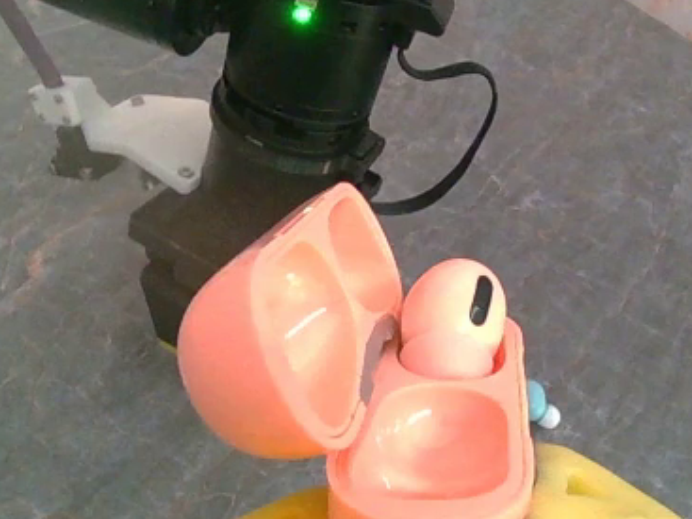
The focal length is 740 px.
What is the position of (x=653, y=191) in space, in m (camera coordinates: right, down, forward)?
(0.229, -0.051, 0.534)

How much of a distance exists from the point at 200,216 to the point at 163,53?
0.308 metres

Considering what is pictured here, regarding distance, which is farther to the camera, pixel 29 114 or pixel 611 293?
pixel 29 114

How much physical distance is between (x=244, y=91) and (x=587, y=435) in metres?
0.249

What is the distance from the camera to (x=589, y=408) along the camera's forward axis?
1.280 ft

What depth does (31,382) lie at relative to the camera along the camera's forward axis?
35.7 cm

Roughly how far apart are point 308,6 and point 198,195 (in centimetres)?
9.7

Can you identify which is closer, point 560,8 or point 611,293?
point 611,293

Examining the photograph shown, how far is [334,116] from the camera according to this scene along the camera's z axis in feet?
0.852

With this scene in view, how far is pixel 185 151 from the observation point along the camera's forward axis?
31.1 centimetres

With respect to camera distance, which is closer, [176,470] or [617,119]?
[176,470]

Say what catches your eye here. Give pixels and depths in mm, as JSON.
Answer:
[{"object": "open salmon-red charging case", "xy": [430, 491], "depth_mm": 78}]

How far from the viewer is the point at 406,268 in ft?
1.448

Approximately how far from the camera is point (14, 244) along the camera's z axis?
0.411 m

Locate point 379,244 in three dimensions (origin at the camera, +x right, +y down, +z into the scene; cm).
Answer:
(0.5, -0.2, 11.6)

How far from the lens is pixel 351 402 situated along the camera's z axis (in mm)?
81

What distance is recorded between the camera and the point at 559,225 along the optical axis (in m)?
0.491

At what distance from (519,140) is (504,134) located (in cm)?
1.2
